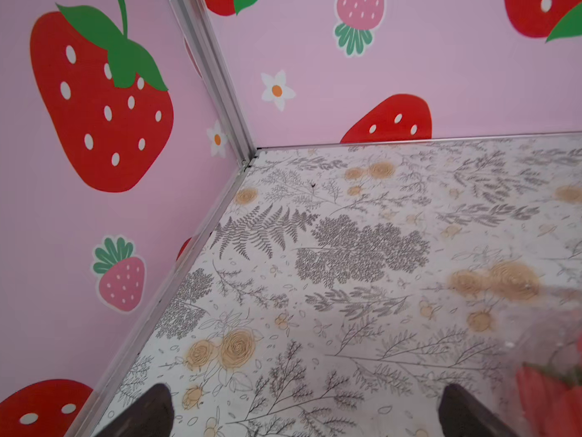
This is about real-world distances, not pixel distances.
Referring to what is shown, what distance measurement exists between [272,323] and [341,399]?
9.6cm

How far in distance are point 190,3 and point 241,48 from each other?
0.084 meters

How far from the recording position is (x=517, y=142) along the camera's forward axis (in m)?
0.357

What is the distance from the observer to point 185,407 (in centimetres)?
25.1

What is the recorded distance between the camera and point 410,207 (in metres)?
0.333

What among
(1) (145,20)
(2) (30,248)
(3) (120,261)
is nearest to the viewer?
(2) (30,248)

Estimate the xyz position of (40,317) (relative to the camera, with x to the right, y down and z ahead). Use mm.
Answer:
(-250, 94, 292)

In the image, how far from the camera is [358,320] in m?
0.258

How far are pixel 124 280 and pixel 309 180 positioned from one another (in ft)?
0.917

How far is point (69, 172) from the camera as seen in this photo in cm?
31.7

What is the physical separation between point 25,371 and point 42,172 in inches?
7.16

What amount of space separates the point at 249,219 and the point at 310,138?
0.651 ft

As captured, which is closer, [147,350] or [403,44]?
[147,350]

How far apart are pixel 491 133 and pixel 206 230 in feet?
1.465

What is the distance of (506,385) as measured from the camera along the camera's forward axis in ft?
0.622

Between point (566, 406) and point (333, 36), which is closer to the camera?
point (566, 406)

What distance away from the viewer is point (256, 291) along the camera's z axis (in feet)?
1.041

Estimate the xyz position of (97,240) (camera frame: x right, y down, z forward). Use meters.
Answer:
(-0.224, 0.025, 0.341)

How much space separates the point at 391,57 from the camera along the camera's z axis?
0.391 meters

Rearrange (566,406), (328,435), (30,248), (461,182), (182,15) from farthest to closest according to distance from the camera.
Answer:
(182,15) → (461,182) → (30,248) → (328,435) → (566,406)

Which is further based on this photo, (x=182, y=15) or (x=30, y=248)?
(x=182, y=15)

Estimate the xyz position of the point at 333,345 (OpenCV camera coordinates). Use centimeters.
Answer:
(4.0, 11.1, 25.0)

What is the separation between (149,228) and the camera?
1.314 ft
